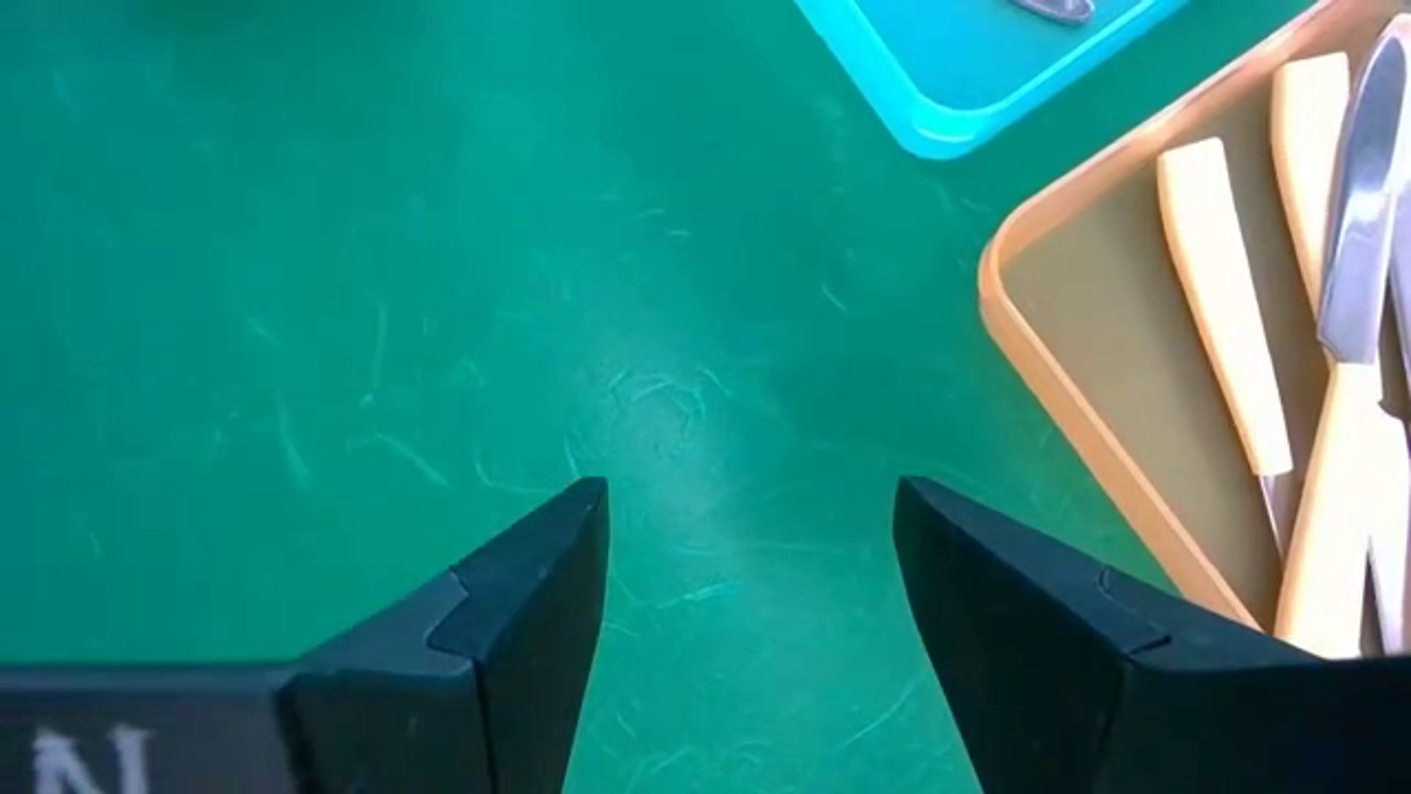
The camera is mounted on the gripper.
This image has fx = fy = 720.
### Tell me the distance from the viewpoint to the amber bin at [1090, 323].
25.0 cm

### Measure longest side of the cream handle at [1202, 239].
11.1 cm

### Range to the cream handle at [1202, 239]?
23.6 cm

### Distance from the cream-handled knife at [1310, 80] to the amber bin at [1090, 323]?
10.0 cm

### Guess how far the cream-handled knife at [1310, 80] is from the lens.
23.1 cm

